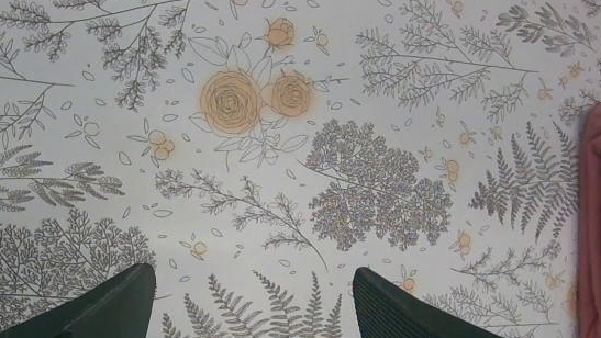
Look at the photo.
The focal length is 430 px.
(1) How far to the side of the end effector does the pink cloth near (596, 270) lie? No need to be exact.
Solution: 30 centimeters to the right.
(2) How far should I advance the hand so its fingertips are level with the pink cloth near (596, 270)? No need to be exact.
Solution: 13 centimeters.
